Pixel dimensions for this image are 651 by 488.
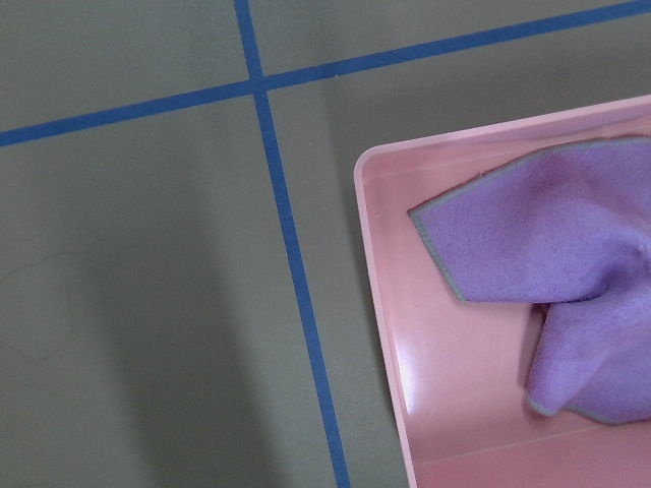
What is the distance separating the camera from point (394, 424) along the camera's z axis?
36.0 cm

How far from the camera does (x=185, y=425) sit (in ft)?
1.167

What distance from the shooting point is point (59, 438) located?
1.161 ft

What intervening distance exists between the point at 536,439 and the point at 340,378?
158mm

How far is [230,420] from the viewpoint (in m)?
0.356

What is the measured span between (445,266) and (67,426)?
306 millimetres

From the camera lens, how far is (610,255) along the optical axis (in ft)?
1.011

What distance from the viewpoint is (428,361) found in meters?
0.354

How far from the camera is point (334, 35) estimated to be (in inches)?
13.37

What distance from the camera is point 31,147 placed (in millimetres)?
338

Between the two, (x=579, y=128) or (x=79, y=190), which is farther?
(x=79, y=190)

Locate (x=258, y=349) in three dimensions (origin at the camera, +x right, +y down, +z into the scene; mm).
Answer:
(-51, 80, 354)

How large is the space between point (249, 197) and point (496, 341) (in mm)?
214

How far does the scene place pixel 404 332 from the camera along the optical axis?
353 mm

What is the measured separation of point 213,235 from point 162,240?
37mm

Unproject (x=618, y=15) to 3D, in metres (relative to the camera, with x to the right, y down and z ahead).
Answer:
(0.215, -0.167, 0.344)

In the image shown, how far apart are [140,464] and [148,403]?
48mm

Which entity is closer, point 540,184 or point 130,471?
point 540,184

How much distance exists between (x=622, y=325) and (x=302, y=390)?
0.225m

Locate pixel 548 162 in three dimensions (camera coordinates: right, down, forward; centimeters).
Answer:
(16.0, -5.8, 34.0)

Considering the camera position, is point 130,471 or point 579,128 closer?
point 579,128
